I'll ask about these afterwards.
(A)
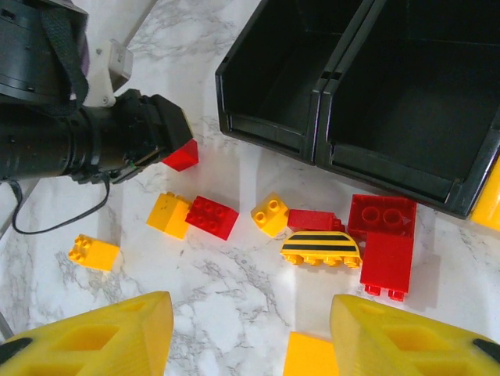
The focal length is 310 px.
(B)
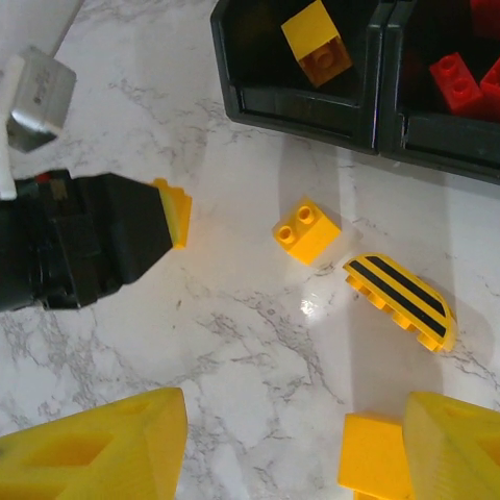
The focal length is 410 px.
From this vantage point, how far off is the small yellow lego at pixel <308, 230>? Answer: 236mm
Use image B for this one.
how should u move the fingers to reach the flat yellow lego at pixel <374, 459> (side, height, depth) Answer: Right: 36mm, down: 89mm and forward: 59mm
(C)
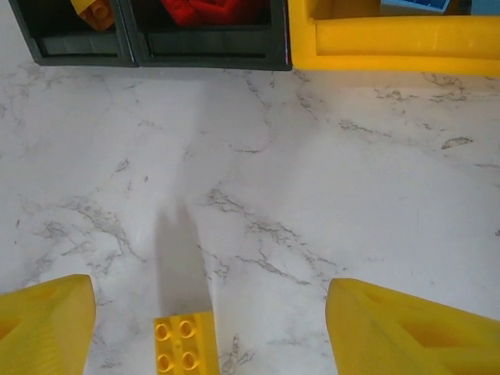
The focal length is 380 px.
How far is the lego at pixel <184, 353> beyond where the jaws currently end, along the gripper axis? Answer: 73mm
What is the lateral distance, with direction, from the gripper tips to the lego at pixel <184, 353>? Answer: Left: 14mm
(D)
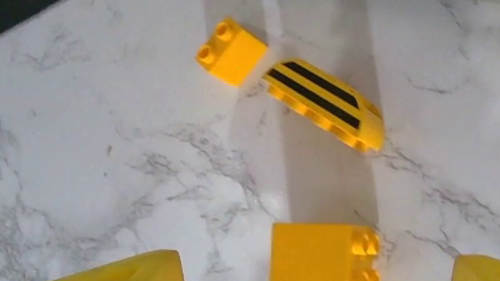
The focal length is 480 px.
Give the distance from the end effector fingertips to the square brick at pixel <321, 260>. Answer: 120mm
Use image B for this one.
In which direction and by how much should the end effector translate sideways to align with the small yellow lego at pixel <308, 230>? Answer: Right: 7mm
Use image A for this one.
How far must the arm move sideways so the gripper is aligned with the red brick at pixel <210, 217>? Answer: Left: 43mm
